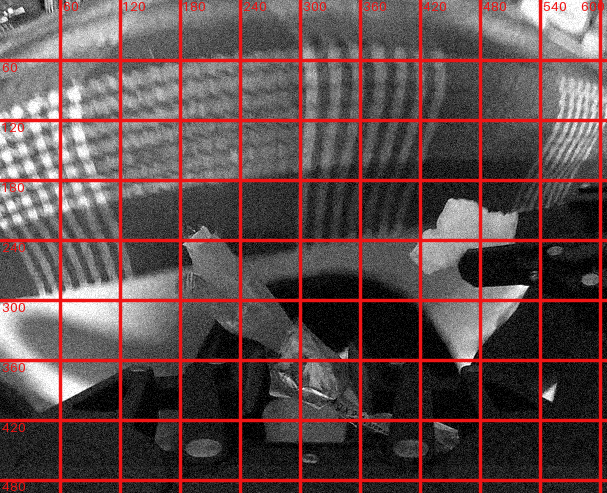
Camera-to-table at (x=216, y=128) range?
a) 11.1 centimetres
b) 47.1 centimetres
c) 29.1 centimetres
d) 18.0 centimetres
d) 18.0 centimetres
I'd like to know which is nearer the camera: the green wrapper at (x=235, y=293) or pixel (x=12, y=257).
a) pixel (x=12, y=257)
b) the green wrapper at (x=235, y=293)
b) the green wrapper at (x=235, y=293)
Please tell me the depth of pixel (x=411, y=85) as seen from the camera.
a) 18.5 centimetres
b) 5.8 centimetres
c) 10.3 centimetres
a) 18.5 centimetres
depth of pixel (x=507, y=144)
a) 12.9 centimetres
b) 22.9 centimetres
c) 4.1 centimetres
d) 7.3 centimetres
b) 22.9 centimetres
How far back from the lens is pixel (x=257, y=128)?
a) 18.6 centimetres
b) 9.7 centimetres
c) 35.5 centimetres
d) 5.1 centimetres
a) 18.6 centimetres
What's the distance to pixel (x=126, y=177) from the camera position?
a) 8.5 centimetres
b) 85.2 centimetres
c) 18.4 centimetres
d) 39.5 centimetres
c) 18.4 centimetres
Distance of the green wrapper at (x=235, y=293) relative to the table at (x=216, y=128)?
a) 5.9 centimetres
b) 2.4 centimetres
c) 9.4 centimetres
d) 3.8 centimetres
c) 9.4 centimetres
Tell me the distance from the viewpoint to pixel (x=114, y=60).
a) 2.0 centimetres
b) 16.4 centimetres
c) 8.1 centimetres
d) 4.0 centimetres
b) 16.4 centimetres
